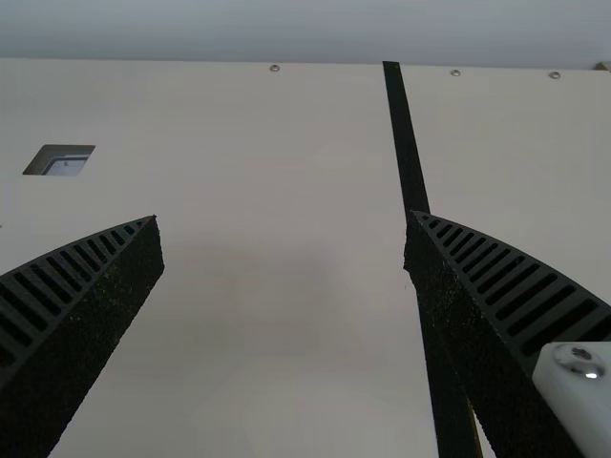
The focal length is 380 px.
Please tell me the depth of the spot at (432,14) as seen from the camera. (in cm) It's about 53.5 centimeters away.
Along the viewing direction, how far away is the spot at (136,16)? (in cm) The camera is 55.2 centimeters from the spot at (136,16).
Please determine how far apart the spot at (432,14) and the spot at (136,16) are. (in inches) About 17.1 inches, straight-line.
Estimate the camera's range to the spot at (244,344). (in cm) It's roughly 28.0 centimeters from the lens.
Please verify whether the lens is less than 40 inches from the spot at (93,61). yes
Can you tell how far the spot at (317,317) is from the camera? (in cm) The depth is 29.4 centimeters.
